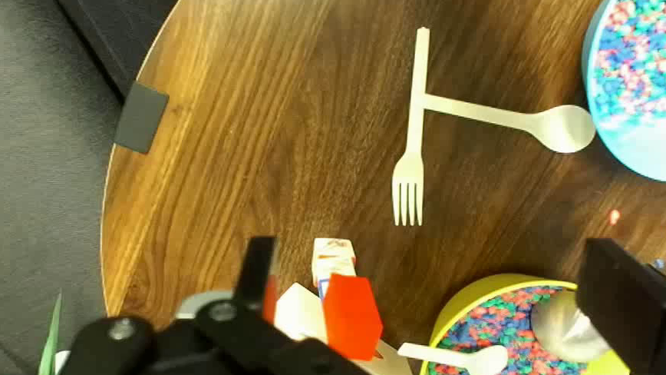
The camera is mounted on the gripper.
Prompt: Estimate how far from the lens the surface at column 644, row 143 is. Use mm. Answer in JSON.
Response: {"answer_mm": 434}

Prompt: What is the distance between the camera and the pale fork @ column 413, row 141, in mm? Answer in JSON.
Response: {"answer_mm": 442}

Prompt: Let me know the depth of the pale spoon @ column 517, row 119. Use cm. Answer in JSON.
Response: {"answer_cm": 44.1}

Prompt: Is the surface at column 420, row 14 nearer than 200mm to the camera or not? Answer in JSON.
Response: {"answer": false}

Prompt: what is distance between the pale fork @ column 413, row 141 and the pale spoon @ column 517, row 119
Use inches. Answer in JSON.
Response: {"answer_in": 3.2}

